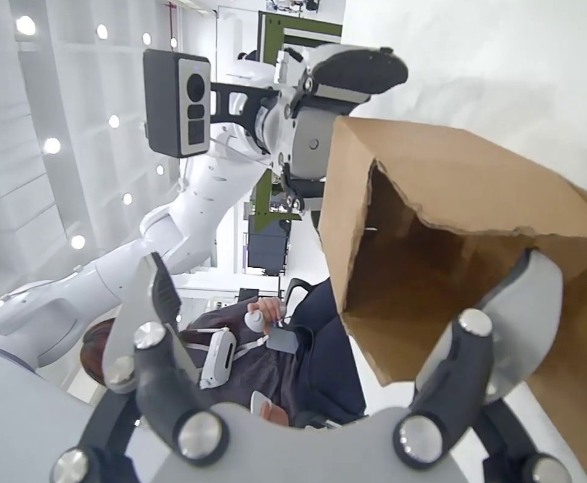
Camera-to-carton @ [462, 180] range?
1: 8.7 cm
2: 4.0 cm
1
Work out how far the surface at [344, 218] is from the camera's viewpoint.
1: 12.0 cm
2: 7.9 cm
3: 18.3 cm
1
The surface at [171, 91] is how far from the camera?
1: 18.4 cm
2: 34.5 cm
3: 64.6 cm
1
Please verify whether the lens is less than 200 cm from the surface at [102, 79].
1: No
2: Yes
1
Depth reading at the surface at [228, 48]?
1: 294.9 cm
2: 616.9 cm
2
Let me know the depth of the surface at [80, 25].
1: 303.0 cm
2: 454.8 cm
2
